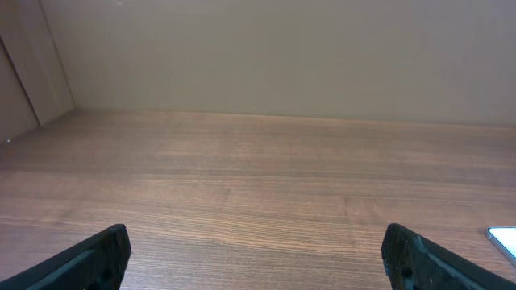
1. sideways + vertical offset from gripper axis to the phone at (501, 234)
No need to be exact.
The alignment correction needed for the phone at (501, 234) in gripper coordinates is 285 mm right and 156 mm down.
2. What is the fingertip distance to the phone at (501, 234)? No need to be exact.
From the end effector fingertips to the phone at (501, 234) it is 361 mm.
